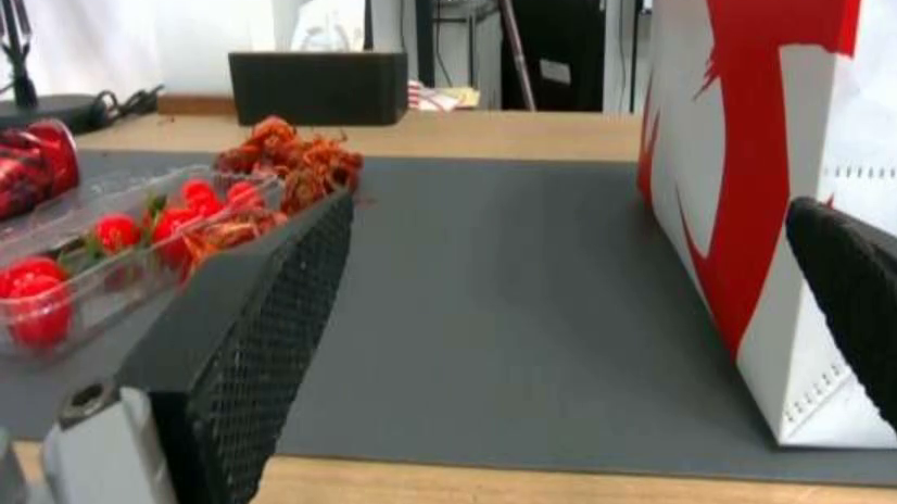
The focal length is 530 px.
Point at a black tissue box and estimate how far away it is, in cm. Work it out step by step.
Pixel: (316, 89)
Edge pixels: (232, 89), (406, 89)
Size in pixels = 406 - 232 = 174 px
Real size ~ 24.4 cm
Distance = focal length * real size / size in pixels = 530 * 24.4 / 174 = 74.3 cm
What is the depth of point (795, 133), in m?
0.22
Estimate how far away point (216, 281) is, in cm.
8.6
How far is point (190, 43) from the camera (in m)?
0.83
